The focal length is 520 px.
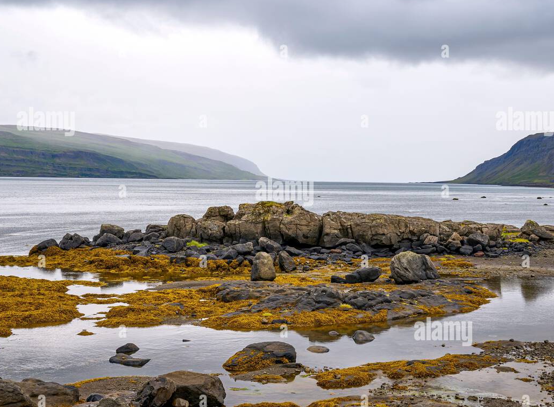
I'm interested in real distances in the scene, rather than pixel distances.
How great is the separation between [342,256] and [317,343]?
2565cm

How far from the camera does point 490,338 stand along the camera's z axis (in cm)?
2109

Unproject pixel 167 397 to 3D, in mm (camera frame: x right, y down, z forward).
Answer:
(-2875, 5098, 13563)

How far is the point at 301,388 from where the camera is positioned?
612 inches

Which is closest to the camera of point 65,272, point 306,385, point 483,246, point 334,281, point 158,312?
point 306,385

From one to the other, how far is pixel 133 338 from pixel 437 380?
1249cm

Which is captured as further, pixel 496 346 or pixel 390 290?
pixel 390 290

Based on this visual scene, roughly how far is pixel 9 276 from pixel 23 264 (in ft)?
33.6

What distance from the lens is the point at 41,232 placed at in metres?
69.8

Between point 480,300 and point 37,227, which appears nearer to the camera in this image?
point 480,300

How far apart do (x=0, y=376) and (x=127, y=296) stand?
1354 cm

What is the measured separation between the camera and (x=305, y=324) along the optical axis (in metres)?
23.8

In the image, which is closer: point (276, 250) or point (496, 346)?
point (496, 346)

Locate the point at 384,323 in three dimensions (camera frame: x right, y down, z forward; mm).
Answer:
(5039, 5625, 24180)

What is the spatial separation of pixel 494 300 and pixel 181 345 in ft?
60.0

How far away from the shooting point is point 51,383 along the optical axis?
1511cm

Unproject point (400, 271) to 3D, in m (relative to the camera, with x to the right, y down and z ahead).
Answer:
(7.96, 4.38, 33.13)

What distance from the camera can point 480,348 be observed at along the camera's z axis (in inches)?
773

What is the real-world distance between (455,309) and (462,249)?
22.9 metres

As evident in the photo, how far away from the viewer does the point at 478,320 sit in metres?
24.4

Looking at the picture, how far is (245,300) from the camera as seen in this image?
92.6 feet

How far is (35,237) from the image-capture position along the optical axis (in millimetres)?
64480

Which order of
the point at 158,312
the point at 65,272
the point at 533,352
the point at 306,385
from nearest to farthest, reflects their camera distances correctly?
the point at 306,385
the point at 533,352
the point at 158,312
the point at 65,272
